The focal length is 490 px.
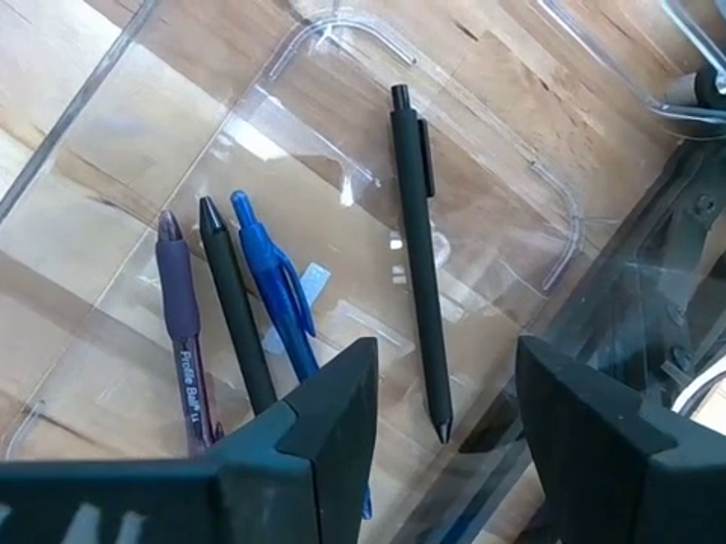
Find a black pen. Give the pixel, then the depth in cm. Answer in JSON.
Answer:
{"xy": [418, 259], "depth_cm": 19.6}

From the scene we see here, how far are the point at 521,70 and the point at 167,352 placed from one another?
0.18 metres

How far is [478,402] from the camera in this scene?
0.22 m

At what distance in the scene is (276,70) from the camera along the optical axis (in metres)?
0.19

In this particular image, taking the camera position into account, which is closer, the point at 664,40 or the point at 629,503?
the point at 629,503

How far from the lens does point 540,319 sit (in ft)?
0.71

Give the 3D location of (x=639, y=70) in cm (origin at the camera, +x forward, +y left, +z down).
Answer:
(20.4, -12.1, -8.9)

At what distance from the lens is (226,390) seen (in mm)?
201

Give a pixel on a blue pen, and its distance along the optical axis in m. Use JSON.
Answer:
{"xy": [269, 287], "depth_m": 0.188}

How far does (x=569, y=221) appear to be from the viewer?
210 millimetres

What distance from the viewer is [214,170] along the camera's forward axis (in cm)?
18.8

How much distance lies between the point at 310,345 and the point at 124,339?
7.0cm

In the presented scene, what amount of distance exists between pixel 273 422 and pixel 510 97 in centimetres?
17.6

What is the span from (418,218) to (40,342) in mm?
147

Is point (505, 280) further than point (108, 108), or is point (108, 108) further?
point (505, 280)

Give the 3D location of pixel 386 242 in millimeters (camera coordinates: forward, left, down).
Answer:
(200, -10, -12)

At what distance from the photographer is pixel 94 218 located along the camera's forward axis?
18.6 centimetres

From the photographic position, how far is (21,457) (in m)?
0.20
